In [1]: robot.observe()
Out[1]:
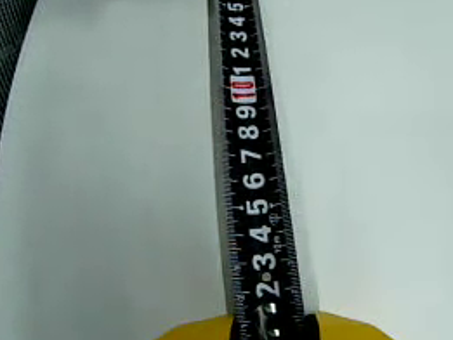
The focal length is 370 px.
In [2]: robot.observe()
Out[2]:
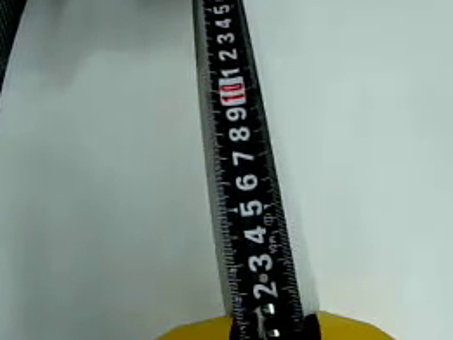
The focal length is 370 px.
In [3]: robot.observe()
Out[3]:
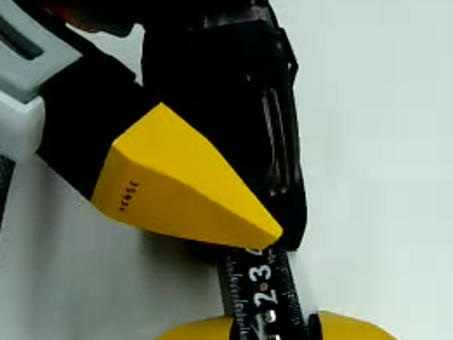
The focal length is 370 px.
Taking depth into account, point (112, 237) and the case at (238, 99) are 96 millimeters apart.
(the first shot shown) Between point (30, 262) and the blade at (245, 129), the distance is 119 millimeters.
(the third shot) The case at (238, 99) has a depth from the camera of 105 millimeters.
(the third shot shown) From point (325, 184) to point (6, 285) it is 165 millimeters.
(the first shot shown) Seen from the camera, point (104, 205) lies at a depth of 156 millimeters.
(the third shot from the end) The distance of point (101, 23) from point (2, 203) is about 113 millimeters.
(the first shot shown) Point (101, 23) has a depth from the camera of 191 millimeters.
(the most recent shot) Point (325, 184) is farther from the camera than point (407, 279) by 30 millimeters.
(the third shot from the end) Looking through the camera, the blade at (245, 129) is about 137 millimeters away.
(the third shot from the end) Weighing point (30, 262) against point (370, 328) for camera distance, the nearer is point (370, 328).
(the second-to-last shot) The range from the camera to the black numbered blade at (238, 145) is 138 millimeters.
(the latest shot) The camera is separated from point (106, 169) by 88 millimeters.
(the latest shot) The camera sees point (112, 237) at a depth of 163 millimeters.
